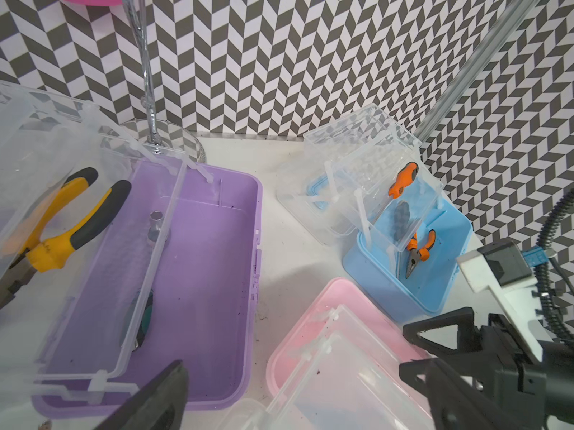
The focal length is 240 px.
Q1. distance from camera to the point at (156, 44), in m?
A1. approx. 0.380 meters

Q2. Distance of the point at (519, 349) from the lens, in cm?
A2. approx. 19.4 centimeters

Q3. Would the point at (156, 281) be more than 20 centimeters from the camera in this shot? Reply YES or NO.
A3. YES

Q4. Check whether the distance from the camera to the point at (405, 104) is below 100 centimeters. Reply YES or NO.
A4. YES

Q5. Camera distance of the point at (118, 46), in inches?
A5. approx. 14.4 inches

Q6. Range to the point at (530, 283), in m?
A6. approx. 0.198 meters

